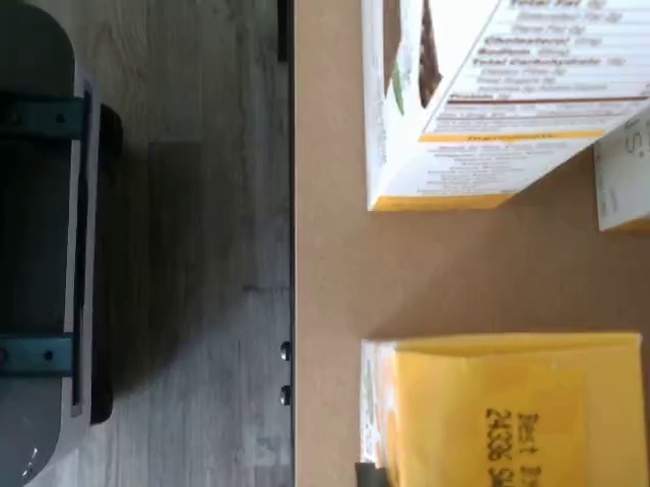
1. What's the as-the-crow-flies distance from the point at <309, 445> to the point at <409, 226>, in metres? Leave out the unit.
0.094
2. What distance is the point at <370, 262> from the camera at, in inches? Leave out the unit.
9.6
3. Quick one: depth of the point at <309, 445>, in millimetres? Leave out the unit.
233
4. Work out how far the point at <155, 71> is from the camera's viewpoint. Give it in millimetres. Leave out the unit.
1013
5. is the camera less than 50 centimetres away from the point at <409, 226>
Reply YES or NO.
YES
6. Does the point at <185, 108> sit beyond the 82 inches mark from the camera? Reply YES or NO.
NO
